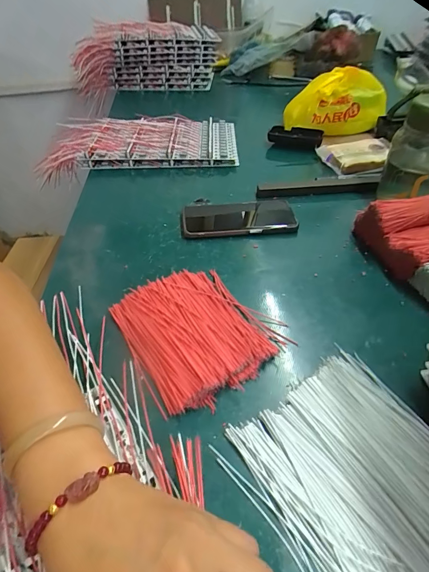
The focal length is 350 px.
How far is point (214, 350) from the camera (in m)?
0.351
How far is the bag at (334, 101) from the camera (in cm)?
72.2
